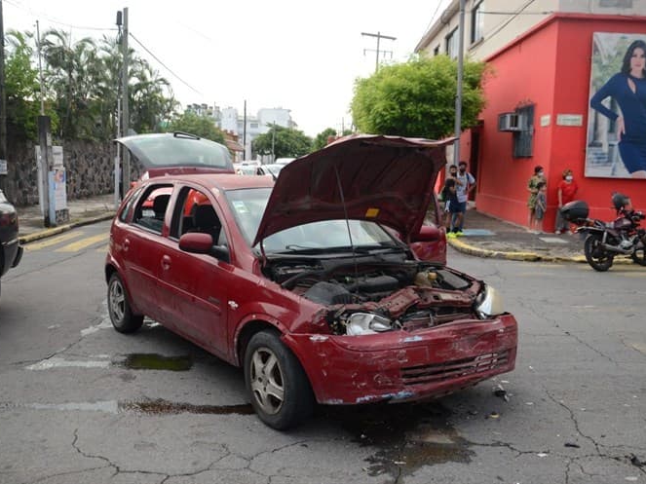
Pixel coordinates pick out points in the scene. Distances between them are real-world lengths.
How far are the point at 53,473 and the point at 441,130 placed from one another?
1634 centimetres

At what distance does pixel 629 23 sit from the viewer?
14.7 m

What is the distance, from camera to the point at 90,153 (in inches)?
1091

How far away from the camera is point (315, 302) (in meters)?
4.10

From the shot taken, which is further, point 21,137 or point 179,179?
point 21,137

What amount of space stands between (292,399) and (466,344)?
1.17 m

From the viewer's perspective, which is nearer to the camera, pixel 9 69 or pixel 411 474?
pixel 411 474

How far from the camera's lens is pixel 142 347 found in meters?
6.08

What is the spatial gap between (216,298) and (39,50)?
3002cm

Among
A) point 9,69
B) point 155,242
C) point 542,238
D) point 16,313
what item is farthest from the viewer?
point 9,69

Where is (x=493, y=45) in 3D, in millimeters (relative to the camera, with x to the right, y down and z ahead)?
(5461, -6303, 20164)

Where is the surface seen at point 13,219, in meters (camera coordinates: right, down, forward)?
(-3.53, -0.25, 7.27)

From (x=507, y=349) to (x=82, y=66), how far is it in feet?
106

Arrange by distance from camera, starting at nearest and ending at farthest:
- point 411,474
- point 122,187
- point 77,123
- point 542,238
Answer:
point 411,474 < point 542,238 < point 122,187 < point 77,123

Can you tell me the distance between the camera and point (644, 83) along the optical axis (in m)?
14.8

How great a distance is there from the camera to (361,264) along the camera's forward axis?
4886mm

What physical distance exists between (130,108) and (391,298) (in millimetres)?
36447

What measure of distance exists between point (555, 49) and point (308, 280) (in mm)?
12713

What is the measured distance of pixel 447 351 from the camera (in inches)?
157

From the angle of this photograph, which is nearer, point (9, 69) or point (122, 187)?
point (9, 69)

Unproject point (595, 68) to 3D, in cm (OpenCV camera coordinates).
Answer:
(645, -410, 1483)

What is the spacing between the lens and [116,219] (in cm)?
672

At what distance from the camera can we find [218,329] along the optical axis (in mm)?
4766
